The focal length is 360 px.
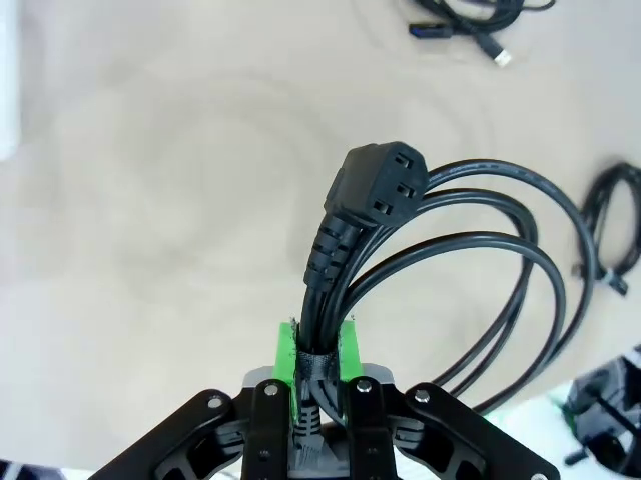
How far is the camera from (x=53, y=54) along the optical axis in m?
0.197

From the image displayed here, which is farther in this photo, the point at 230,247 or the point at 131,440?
the point at 131,440

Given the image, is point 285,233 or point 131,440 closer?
point 285,233

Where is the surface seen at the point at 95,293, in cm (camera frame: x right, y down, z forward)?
(-18.7, 4.0, 26.2)

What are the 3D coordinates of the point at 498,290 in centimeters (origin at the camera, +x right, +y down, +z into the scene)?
(17.3, 4.4, 32.2)

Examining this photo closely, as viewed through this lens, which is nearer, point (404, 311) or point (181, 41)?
point (181, 41)

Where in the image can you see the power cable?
(377,191)

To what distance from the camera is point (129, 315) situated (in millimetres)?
272

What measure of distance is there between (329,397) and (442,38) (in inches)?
10.07

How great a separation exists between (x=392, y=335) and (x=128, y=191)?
0.252 m

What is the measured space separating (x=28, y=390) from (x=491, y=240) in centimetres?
44.1

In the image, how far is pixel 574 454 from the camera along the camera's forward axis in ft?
1.427

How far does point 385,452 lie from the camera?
7.5 cm

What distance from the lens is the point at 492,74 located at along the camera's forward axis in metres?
0.256

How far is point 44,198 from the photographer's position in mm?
231

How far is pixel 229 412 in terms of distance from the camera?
0.093 metres

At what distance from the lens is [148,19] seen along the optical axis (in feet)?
0.674

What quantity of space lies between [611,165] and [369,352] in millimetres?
337
